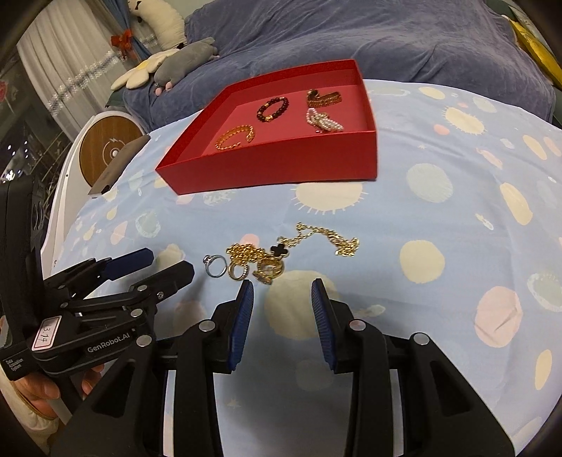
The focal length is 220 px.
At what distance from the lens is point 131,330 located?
3.27 inches

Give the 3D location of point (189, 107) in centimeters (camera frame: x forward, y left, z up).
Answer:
(87.5, 45.3, 59.1)

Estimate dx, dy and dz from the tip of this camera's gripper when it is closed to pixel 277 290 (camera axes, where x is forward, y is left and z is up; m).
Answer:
(0.021, 0.004, -0.008)

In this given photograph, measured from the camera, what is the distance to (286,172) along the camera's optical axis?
0.19 meters

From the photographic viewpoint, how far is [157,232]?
0.23m

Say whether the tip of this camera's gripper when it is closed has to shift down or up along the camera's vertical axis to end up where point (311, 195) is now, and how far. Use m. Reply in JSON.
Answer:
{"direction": "up", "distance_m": 0.065}

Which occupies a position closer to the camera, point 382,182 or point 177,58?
point 382,182

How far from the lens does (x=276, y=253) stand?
16.5 cm

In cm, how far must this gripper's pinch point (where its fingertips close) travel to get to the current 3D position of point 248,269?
4.7

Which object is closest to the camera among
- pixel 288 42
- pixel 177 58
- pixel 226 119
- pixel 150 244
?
pixel 150 244

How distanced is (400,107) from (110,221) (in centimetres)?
49.6

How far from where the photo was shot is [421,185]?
0.520 ft

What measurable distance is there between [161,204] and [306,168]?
0.20 metres

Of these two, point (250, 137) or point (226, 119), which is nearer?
point (250, 137)

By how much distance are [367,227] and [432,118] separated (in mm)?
193

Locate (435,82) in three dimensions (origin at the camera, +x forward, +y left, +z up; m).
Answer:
(0.471, -0.533, 0.501)

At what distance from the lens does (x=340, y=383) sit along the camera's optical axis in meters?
0.10

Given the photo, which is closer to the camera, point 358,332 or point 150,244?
point 358,332

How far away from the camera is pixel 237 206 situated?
0.21 m

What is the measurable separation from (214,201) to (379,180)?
170 millimetres

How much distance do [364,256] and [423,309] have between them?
0.189 ft

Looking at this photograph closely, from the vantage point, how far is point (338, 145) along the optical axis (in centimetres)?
15.4

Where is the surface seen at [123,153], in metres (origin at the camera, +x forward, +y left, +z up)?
(0.474, 0.455, 0.216)

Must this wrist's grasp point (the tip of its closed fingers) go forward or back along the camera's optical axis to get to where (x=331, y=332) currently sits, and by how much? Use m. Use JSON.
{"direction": "back", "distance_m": 0.053}

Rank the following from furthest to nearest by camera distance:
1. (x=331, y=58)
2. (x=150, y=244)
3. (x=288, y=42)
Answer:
(x=288, y=42), (x=331, y=58), (x=150, y=244)

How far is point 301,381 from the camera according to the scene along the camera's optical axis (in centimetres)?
11.0

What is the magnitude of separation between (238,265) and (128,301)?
0.307ft
